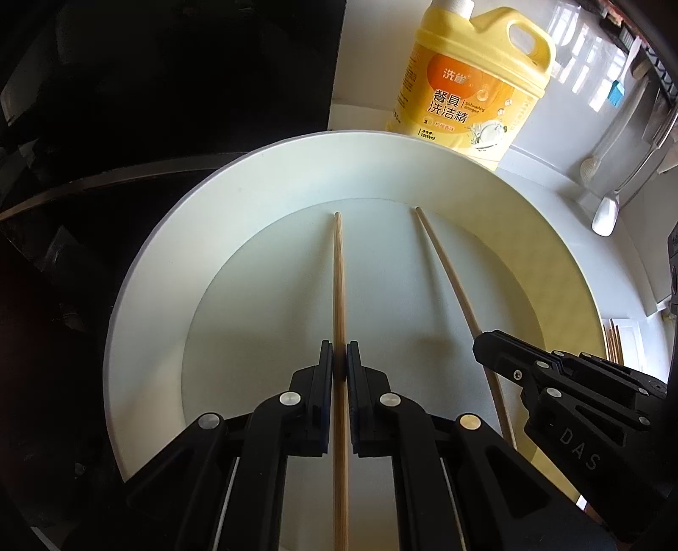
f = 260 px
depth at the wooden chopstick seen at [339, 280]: 6 in.
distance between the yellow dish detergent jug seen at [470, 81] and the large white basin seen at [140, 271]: 10 in.
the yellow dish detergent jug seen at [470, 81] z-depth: 6 in.
